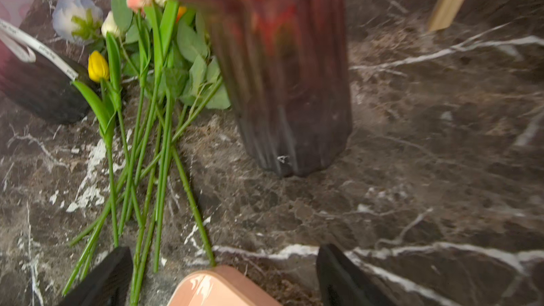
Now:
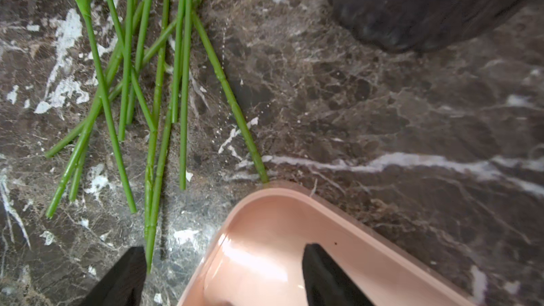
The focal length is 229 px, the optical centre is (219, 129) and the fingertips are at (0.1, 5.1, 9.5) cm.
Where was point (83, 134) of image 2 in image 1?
[96, 228]
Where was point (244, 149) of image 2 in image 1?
[201, 241]
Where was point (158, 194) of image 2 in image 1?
[141, 276]
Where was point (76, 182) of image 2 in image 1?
[86, 266]
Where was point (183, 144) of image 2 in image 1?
[160, 236]
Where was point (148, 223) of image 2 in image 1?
[132, 300]
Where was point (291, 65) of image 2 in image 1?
[231, 181]
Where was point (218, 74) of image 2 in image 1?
[185, 187]
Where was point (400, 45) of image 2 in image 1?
[284, 173]
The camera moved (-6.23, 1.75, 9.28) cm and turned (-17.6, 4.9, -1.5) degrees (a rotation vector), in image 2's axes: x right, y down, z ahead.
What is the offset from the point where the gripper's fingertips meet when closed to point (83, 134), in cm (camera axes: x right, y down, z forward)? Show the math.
Match in image 1: (96, 228)
Lens distortion: small, but non-square pixels can throw off triangulation
Estimated depth ≈ 19.1 cm
Right of the camera = (x − centre x) × depth / focal length = (83 − 219) × 19.1 / 229 = -11.3 cm
Down from the camera = (y − centre y) × depth / focal length = (134 − 129) × 19.1 / 229 = 0.4 cm
Offset = (right, down, depth) − fingertips = (-11.3, 0.4, 19.1) − (0.1, 5.1, 9.5) = (-11.4, -4.7, 9.6) cm
Is that point where the fingertips would close? no
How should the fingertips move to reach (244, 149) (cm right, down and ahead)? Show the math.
Match in image 1: (201, 241)
Lens distortion: small
Without the rotation = (201, 241) rotated by (17.6, -4.9, 1.5) degrees = (182, 163)
Shift in x = 182 − 244 = -62 px
Pixels from centre = 182 − 219 = -37 px
Depth = (focal length × move right − pixels from centre × move ahead) / shift = (229 × (-6.23) − (-37) × 9.28) / (-62) = (-1426.67 − (-343.36)) / (-62) = -1083.31 / (-62) = 17.5 cm
Right of the camera = (x − centre x) × depth / focal length = (244 − 219) × 17.5 / 229 = 1.9 cm
Down from the camera = (y − centre y) × depth / focal length = (149 − 129) × 17.5 / 229 = 1.5 cm
Offset = (right, down, depth) − fingertips = (1.9, 1.5, 17.5) − (0.1, 5.1, 9.5) = (1.8, -3.6, 8.0) cm
Is that point where the fingertips would close? no
